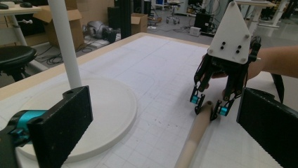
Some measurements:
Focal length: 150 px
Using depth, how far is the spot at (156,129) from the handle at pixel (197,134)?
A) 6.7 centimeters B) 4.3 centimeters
A

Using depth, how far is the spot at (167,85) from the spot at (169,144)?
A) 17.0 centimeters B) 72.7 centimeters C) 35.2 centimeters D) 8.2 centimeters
A

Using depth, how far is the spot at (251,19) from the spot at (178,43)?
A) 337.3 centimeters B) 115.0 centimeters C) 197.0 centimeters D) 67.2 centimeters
A

